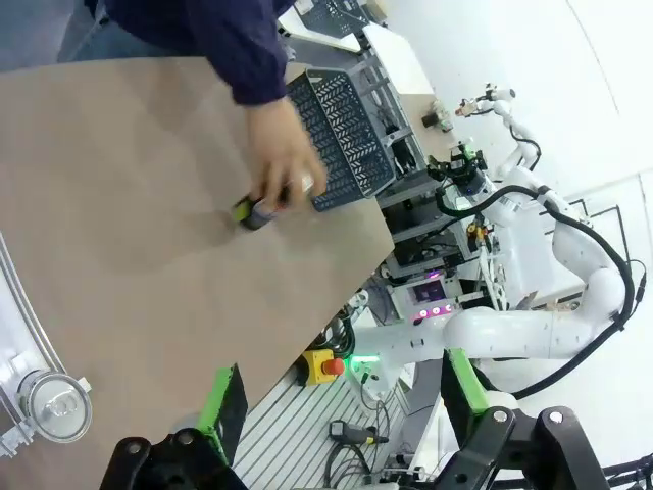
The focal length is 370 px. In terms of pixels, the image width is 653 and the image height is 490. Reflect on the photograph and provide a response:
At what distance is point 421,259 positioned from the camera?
2.648 metres

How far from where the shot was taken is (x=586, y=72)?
2653mm

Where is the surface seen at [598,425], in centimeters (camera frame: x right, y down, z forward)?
(213.9, 137.8, 213.3)

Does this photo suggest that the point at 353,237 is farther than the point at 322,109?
Yes

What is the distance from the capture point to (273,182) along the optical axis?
0.480 metres

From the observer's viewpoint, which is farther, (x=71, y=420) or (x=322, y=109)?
(x=322, y=109)

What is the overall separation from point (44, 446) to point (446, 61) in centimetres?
415.3

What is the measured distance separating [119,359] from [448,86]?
3.932 meters

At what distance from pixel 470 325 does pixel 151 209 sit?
0.667 m

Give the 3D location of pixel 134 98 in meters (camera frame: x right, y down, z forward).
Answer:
(-0.301, -0.237, 0.489)

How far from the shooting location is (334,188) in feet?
2.491

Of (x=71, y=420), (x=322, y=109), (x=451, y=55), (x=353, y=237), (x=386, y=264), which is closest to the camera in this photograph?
(x=71, y=420)

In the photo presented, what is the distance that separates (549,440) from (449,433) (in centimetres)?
121.1

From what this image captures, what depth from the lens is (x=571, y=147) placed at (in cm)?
295.1

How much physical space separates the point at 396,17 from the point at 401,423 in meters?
4.031

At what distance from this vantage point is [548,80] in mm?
2904

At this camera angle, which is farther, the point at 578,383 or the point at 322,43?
the point at 578,383

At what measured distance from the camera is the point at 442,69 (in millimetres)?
3482

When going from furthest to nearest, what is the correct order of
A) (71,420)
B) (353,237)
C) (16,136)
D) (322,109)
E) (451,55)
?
(451,55) > (353,237) > (322,109) > (16,136) > (71,420)

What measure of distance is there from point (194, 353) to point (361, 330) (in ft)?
1.954

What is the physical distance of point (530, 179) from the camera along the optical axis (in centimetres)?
88.9

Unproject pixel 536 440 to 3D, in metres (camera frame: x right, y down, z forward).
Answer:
(0.060, 0.054, 0.085)

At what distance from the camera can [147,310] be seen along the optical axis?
44.0 centimetres
